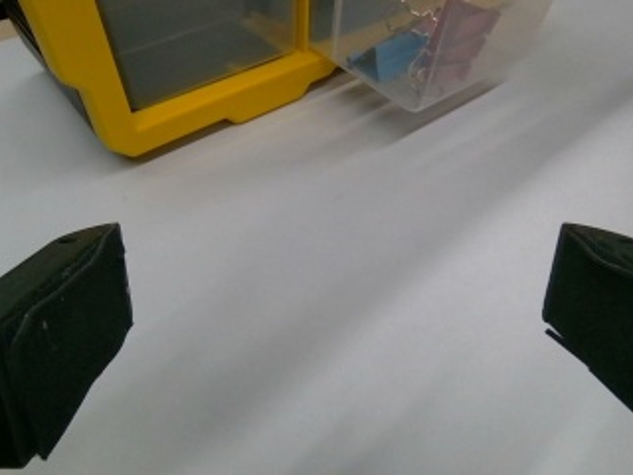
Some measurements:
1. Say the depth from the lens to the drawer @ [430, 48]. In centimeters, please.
20.9 cm
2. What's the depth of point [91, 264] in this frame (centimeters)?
7.8 cm
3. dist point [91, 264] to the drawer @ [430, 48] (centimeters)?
19.0 cm
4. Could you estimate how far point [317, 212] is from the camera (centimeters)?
20.8 cm
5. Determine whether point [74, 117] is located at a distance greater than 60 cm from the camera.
no
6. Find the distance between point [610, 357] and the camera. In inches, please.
3.0 in
